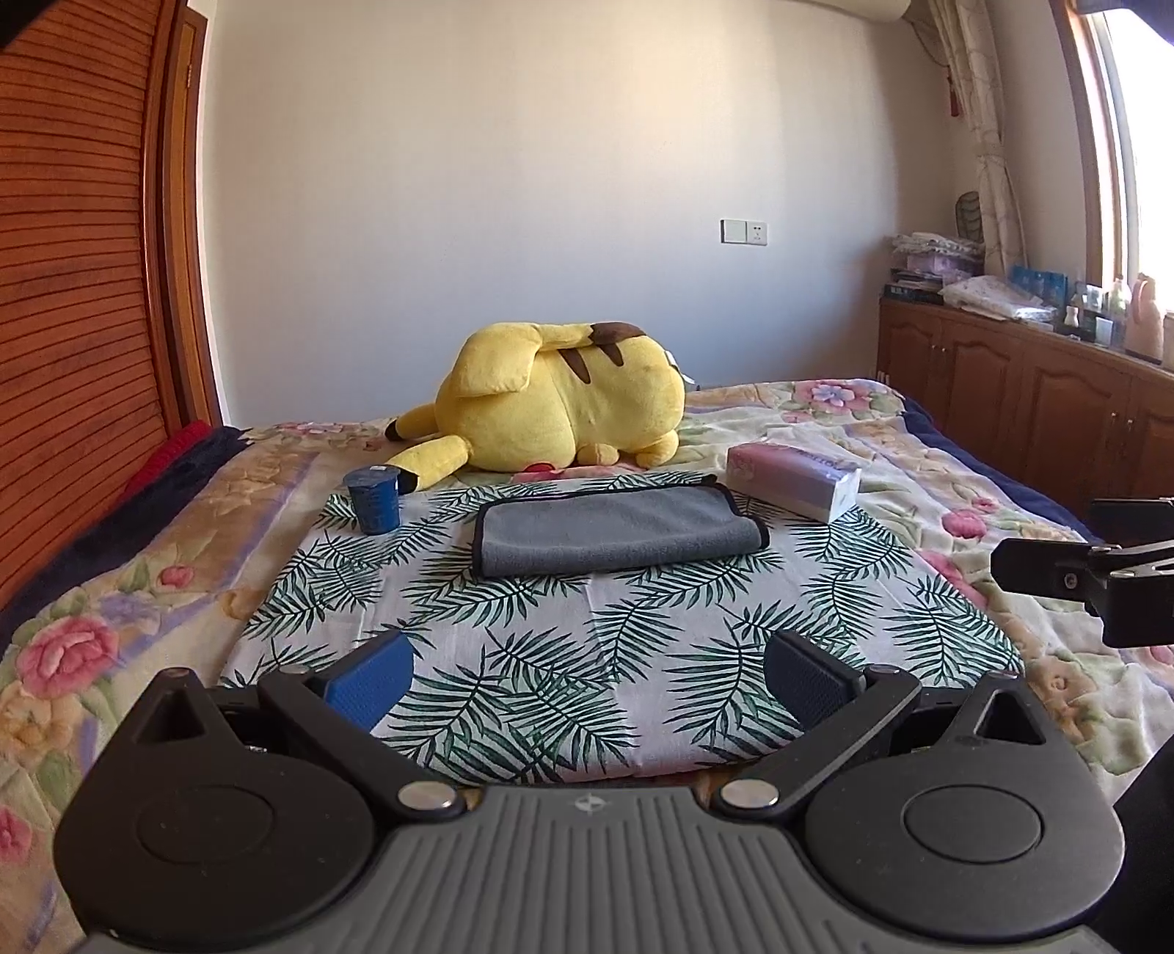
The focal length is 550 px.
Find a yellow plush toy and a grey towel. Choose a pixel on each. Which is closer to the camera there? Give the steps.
Yellow plush toy: pixel (556, 395), depth ≈ 79.6 cm
Grey towel: pixel (593, 531), depth ≈ 57.2 cm
Comparison: 57.2 < 79.6
Closer: grey towel
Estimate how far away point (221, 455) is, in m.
0.781
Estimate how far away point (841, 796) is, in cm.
5.7
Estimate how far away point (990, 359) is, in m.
1.262
